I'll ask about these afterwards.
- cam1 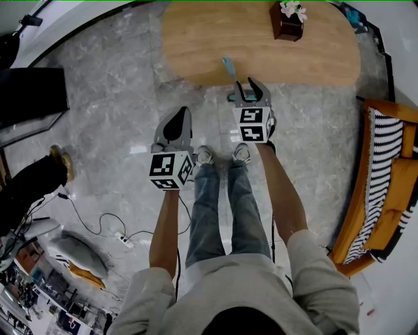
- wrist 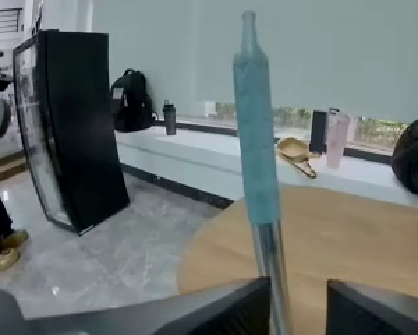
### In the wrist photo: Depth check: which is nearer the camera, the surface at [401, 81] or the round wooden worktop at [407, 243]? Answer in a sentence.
From the camera's viewpoint, the closer of the surface at [401, 81] and the round wooden worktop at [407, 243] is the round wooden worktop at [407, 243].

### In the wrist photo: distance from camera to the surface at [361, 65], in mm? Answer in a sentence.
The surface at [361, 65] has a depth from the camera of 719 mm.

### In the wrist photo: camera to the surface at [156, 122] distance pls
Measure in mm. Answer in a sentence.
The z-distance from the camera to the surface at [156, 122] is 1926 mm.

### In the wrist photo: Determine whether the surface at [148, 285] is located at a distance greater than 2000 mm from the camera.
No.

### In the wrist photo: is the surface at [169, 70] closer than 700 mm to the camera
No.

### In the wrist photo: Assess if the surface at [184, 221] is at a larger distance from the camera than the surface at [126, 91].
No.

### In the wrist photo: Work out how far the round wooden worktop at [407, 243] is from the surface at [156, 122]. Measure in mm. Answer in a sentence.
In the real scene, the round wooden worktop at [407, 243] and the surface at [156, 122] are separated by 1928 mm, point to point.

